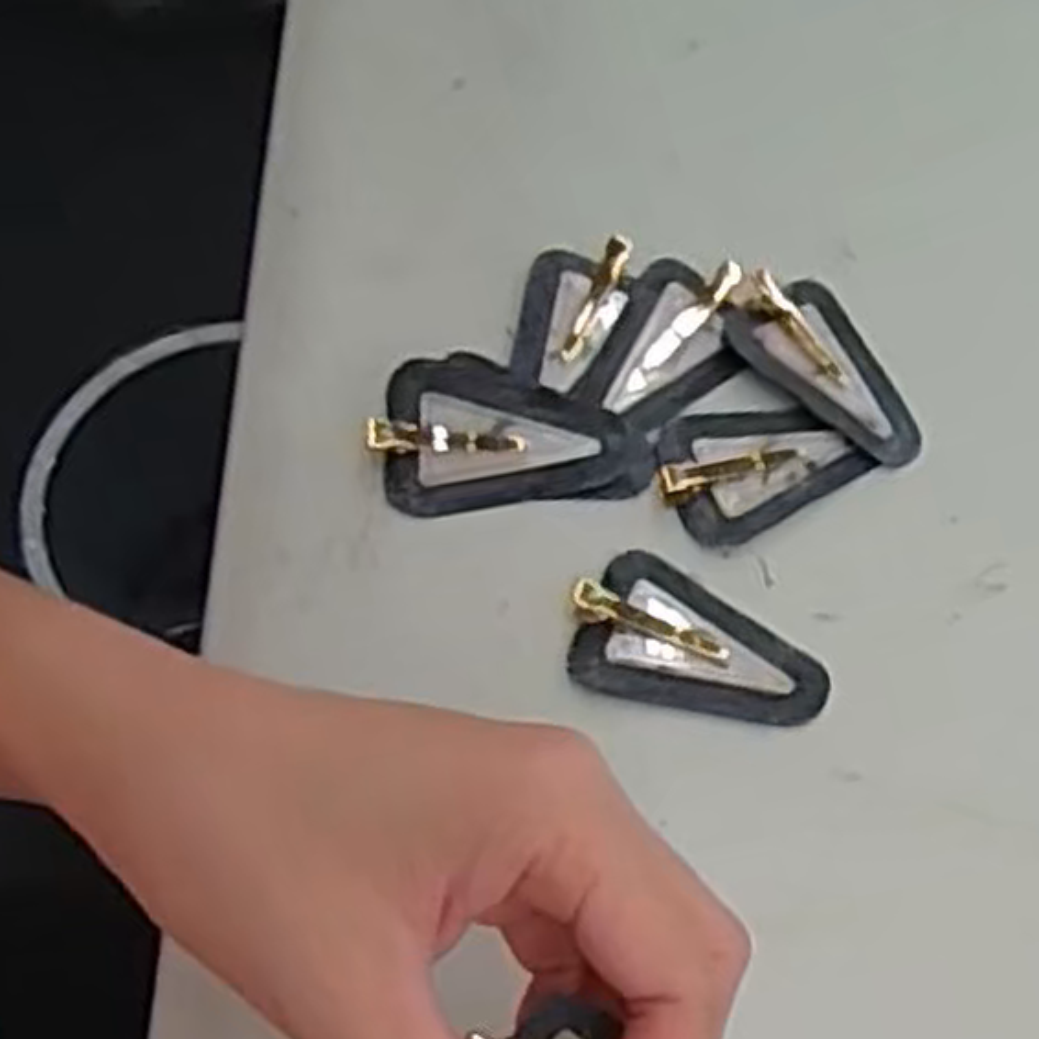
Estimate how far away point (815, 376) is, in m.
0.409
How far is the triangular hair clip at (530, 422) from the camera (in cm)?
39.7
